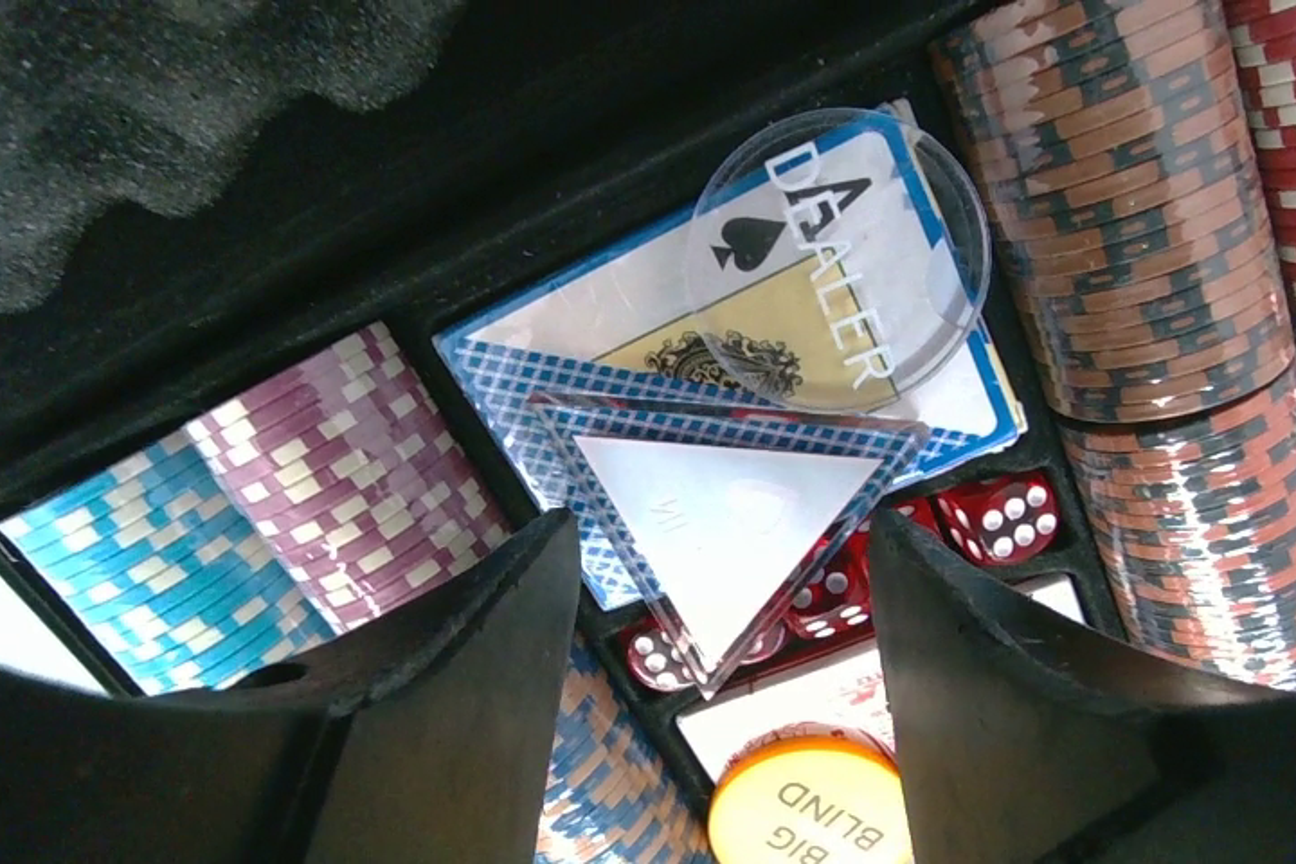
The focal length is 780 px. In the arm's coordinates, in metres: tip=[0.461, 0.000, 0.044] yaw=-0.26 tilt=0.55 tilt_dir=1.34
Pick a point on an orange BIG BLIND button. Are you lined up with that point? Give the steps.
Orange BIG BLIND button: pixel (807, 809)
Spot straight below the gripper: (721, 525)
Offset right in the picture: about 0.018 m
Offset up in the picture: about -0.073 m
Picture right, in the arm's axes = (cos(yaw), sin(yaw)) = (cos(-0.26), sin(-0.26)) = (0.966, -0.257)
Picture up, in the arm's axes = (-sin(yaw), cos(yaw)) = (0.257, 0.966)
Move = offset right * picture right + offset up * picture up = 0.018 * (0.966, -0.257) + (-0.073) * (0.257, 0.966) = (-0.001, -0.075) m
Target = tip + move = (0.461, 0.000) + (-0.001, -0.075) = (0.460, -0.075) m
Distance to move = sqrt((-0.001)^2 + (-0.075)^2) = 0.075 m
Lined up (within 0.02 m)? 0.075 >= 0.02, so no
